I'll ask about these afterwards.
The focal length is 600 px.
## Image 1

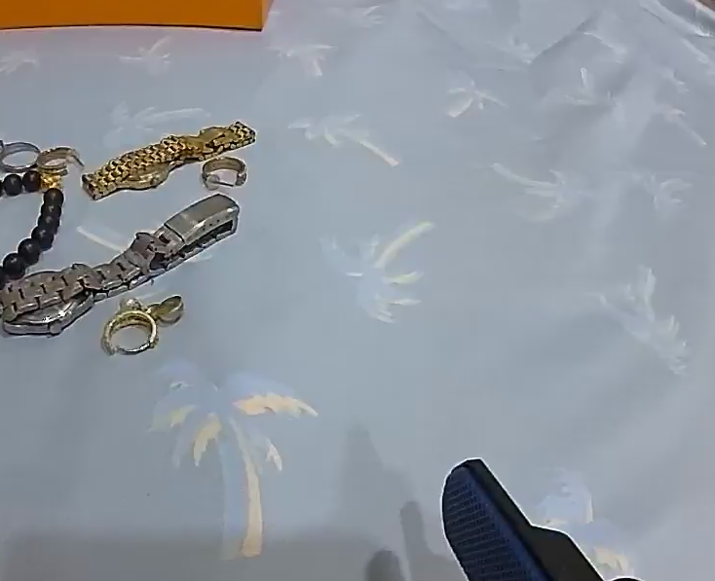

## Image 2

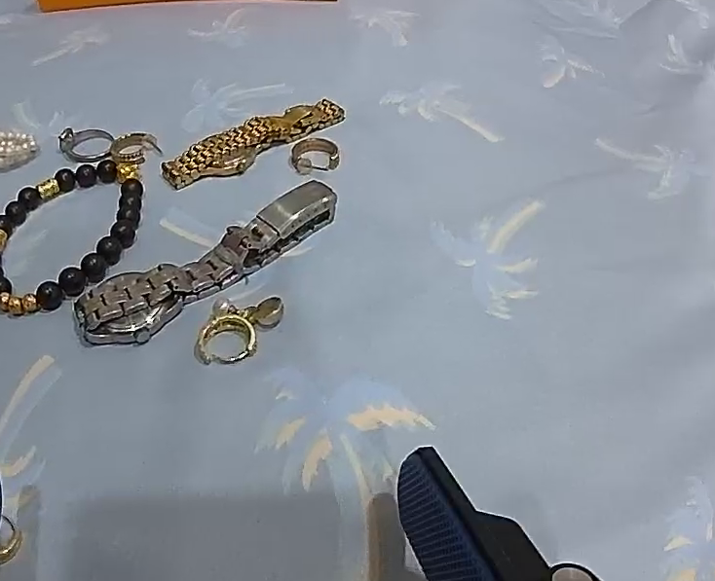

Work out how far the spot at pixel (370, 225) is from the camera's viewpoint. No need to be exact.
19 cm.
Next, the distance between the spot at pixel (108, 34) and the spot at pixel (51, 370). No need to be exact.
24 cm.
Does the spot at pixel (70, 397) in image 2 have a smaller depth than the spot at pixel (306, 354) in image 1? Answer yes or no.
Yes.
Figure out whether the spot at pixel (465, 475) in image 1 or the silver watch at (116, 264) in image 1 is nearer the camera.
The spot at pixel (465, 475) in image 1.
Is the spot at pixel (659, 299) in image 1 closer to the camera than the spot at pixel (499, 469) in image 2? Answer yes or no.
No.
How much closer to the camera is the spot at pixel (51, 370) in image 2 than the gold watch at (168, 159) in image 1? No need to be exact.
8 cm.
